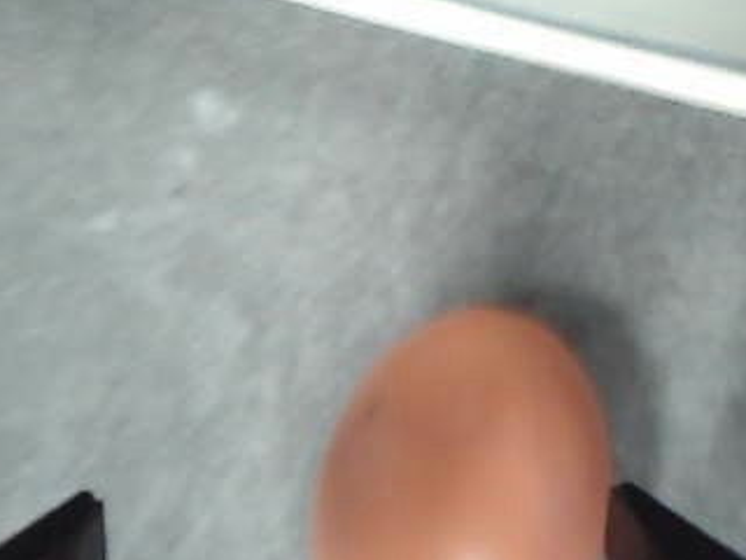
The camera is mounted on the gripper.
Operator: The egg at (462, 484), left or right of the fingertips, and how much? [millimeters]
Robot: 14 millimeters to the right, approximately.
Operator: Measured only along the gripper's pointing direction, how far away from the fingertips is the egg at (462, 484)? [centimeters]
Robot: Still 1.8 centimeters.
